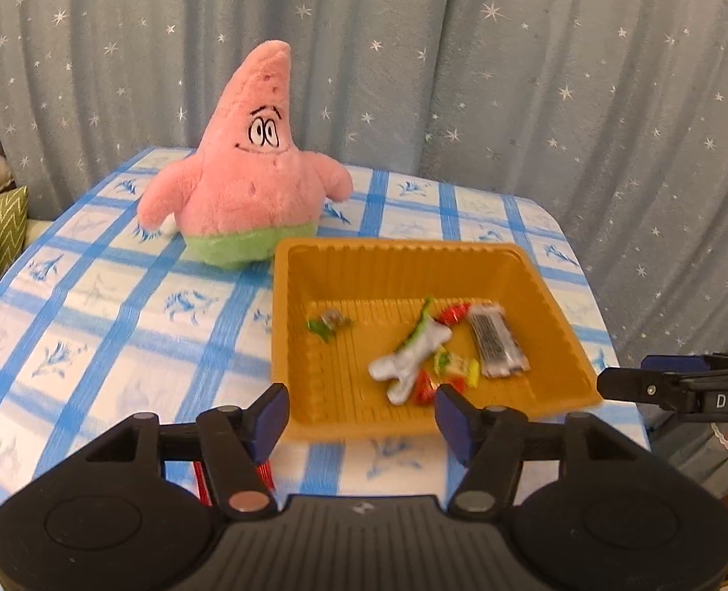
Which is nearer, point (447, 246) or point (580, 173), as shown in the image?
point (447, 246)

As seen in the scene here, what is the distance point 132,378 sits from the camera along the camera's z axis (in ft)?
1.026

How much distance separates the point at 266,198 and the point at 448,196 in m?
0.367

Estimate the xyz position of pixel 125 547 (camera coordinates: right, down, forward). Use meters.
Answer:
(-0.037, 0.039, 0.042)

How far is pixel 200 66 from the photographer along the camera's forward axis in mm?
582

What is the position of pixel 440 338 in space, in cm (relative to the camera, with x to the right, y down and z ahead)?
(7.6, 4.3, 37.9)

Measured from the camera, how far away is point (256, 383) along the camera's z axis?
33.3 cm

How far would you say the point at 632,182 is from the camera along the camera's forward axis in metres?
0.666

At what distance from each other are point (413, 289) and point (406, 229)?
14.5cm

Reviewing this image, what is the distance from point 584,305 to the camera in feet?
1.518

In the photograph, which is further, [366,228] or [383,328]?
[366,228]

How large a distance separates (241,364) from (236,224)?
0.445 ft

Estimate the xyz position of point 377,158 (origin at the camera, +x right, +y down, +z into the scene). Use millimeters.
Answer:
(24, -241, 648)

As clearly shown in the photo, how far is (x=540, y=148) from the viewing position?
24.99 inches

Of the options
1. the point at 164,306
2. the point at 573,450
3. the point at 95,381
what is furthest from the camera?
the point at 164,306

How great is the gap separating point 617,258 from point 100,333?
103.6cm

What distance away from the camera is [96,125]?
664mm

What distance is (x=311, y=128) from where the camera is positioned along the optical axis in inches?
27.71

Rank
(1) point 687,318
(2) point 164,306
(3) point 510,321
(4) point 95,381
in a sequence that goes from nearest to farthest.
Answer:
(4) point 95,381 < (2) point 164,306 < (3) point 510,321 < (1) point 687,318

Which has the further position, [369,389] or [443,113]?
[443,113]

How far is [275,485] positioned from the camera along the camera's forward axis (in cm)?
27.0

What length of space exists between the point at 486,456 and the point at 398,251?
1.079 ft

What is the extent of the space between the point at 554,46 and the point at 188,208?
24.56 inches
